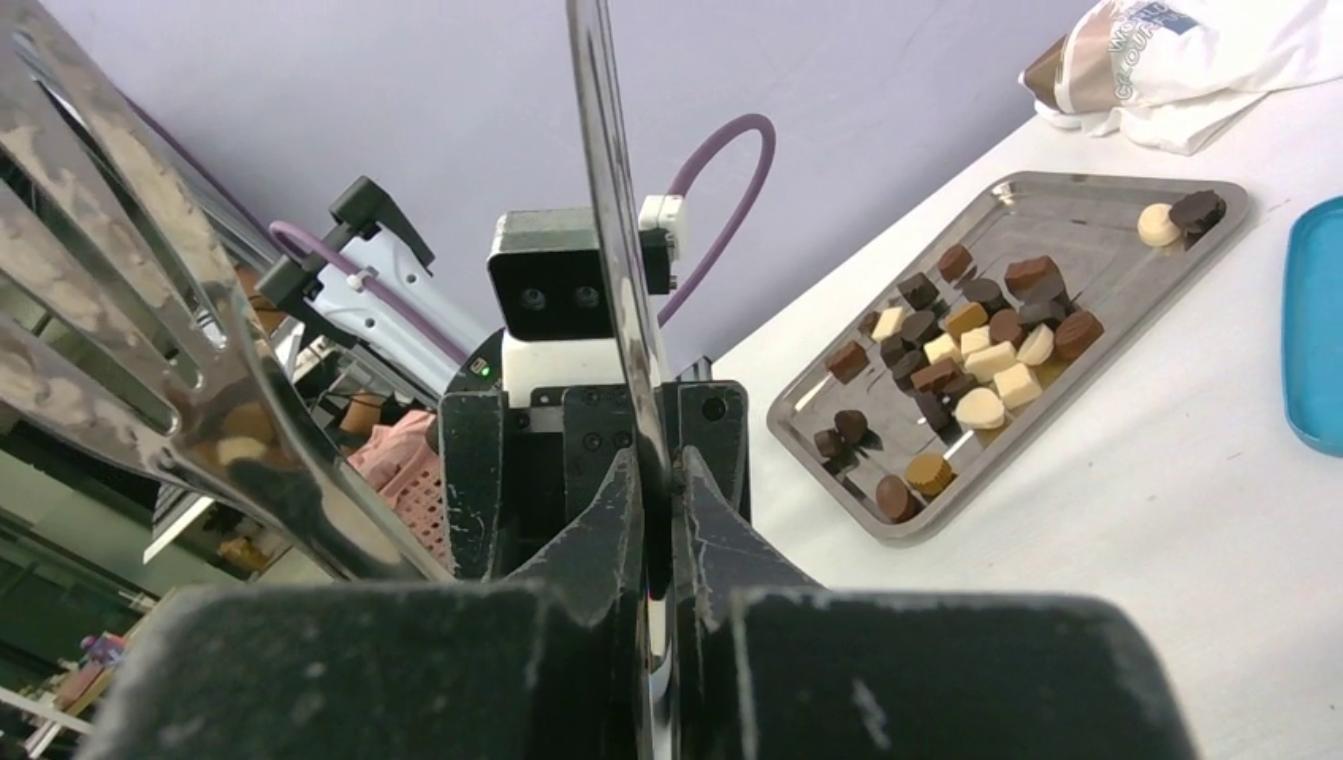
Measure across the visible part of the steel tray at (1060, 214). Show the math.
Real size ~ 34.6 cm
Edge pixels: (829, 489), (1143, 179)
Size in the image = sqrt((1143 - 829)**2 + (489 - 179)**2) = 441 px
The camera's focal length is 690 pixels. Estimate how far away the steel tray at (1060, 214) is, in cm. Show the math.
Depth = focal length * real size / size in the image = 690 * 34.6 / 441 = 54.1 cm
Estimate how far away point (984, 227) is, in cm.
65.4
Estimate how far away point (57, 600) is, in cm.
357.5
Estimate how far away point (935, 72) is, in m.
0.732
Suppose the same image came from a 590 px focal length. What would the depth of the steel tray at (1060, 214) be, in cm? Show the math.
Depth = focal length * real size / size in the image = 590 * 34.6 / 441 = 46.3 cm
